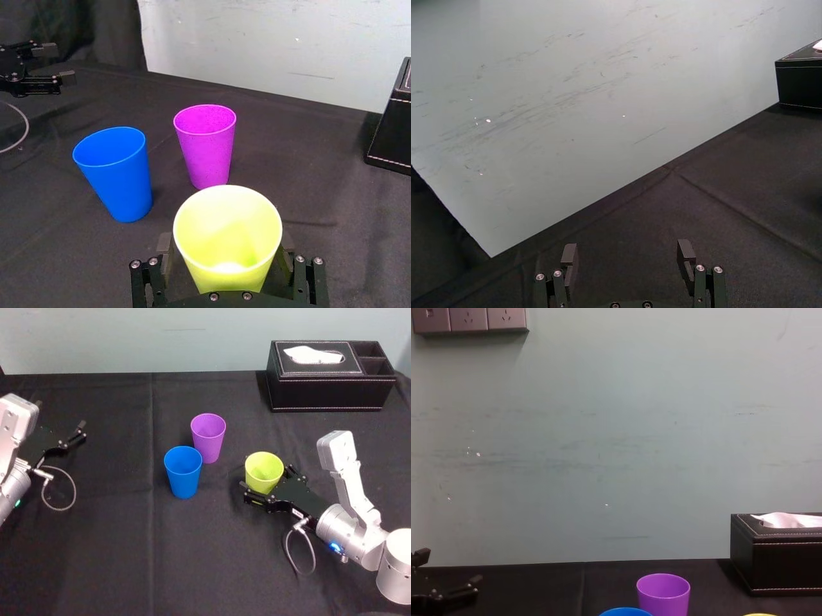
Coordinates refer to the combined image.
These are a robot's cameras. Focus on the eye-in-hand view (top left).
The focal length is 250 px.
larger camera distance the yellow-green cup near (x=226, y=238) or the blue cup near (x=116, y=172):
the blue cup
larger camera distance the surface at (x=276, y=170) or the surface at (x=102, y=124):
the surface at (x=102, y=124)
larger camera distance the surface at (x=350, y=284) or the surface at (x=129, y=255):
the surface at (x=129, y=255)
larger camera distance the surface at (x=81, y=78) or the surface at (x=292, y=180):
the surface at (x=81, y=78)
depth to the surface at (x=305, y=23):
62 centimeters
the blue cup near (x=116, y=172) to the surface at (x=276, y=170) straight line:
19 centimeters
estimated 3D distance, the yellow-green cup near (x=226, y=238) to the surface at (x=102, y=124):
34 centimeters
